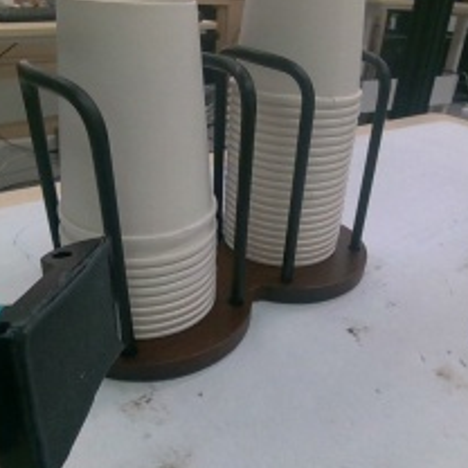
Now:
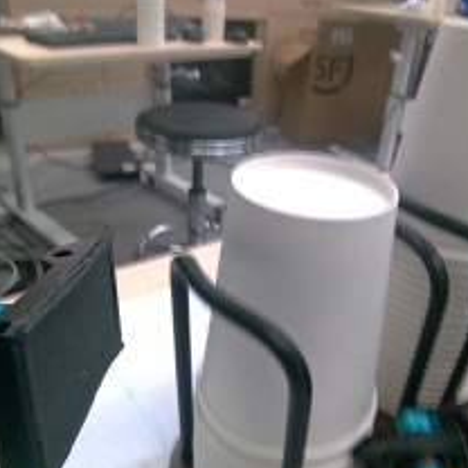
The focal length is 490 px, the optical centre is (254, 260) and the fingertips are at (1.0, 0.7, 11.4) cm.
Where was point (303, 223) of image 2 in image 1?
[109, 8]
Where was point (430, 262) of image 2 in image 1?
[242, 82]
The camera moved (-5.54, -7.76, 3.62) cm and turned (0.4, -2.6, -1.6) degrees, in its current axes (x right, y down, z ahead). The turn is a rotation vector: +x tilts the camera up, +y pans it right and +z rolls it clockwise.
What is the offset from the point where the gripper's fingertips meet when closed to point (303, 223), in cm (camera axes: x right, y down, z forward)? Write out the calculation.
Match in image 1: (109, 8)
Lens distortion: small
Corrected for the turn = (109, 8) rotated by (-0.4, 2.6, 1.6) degrees = (140, 12)
Disparity in y = 12 - 223 = -211 px
Pixels from centre = 12 - 260 = -248 px
Depth = (focal length * move down - pixels from centre * move ahead) / disparity = (490 * (-7.76) - (-248) * 3.62) / (-211) = (-3802.4 - (-897.76)) / (-211) = -2904.64 / (-211) = 13.8 cm
Right of the camera = (x - centre x) * depth / focal length = (303 - 254) * 13.8 / 490 = 1.4 cm
Down from the camera = (y - centre y) * depth / focal length = (223 - 260) * 13.8 / 490 = -1.0 cm
From the fingertips = (right, down, depth) - fingertips = (1.4, -1.0, 13.8) - (1.0, 0.7, 11.4) = (0.4, -1.7, 2.4) cm
Would the fingertips close on that exact spot? no
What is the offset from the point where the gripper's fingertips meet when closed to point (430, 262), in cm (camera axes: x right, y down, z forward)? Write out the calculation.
Match in image 1: (242, 82)
Lens distortion: small
Corrected for the turn = (242, 82) rotated by (-0.4, 2.6, 1.6) degrees = (269, 86)
Disparity in y = 86 - 262 = -176 px
Pixels from centre = 86 - 260 = -174 px
Depth = (focal length * move down - pixels from centre * move ahead) / disparity = (490 * (-7.76) - (-174) * 3.62) / (-176) = (-3802.4 - (-629.88)) / (-176) = -3172.52 / (-176) = 18.0 cm
Right of the camera = (x - centre x) * depth / focal length = (430 - 254) * 18.0 / 490 = 6.5 cm
Down from the camera = (y - centre y) * depth / focal length = (262 - 260) * 18.0 / 490 = 0.1 cm
From the fingertips = (right, down, depth) - fingertips = (6.5, 0.1, 18.0) - (1.0, 0.7, 11.4) = (5.5, -0.6, 6.6) cm
Would the fingertips close on that exact spot? no
